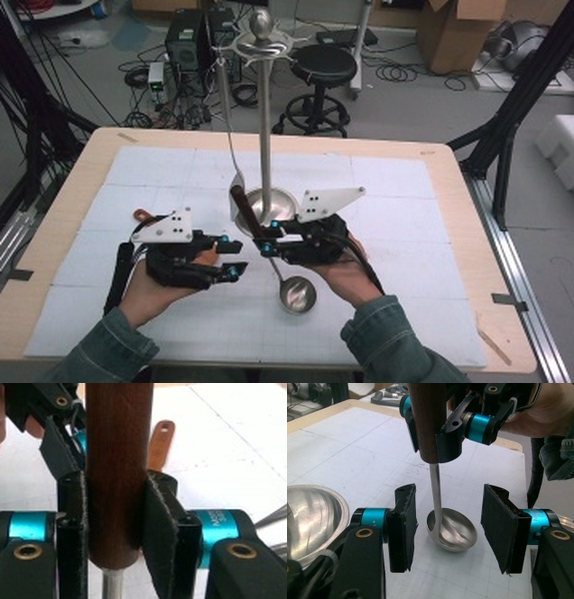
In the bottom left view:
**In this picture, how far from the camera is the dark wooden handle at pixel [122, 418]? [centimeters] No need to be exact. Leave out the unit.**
8

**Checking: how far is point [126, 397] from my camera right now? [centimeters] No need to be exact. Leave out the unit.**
8

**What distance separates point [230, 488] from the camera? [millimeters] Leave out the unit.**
372

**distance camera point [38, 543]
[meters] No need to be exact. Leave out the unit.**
0.07

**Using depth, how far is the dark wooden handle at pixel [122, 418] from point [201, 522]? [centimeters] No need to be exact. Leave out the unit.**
3

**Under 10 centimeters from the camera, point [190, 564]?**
yes

